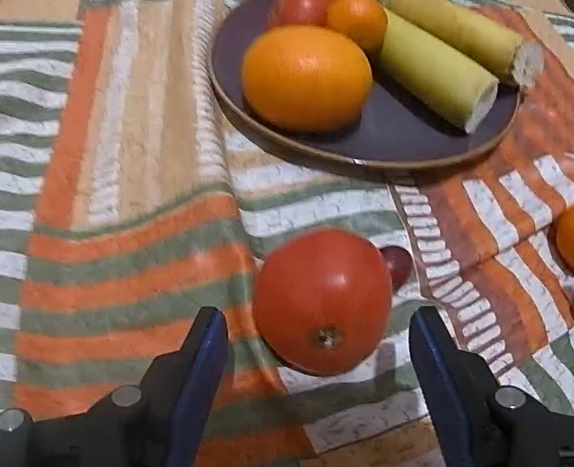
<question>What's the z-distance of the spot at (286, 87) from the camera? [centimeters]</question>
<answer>~17.4 centimeters</answer>
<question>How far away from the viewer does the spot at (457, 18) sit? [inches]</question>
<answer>~8.3 inches</answer>
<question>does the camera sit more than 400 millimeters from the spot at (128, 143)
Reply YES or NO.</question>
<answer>NO</answer>
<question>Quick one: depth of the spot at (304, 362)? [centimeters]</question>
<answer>~13.2 centimeters</answer>
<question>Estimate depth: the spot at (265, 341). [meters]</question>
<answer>~0.143 meters</answer>
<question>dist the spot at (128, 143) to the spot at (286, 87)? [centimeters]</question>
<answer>~9.0 centimeters</answer>
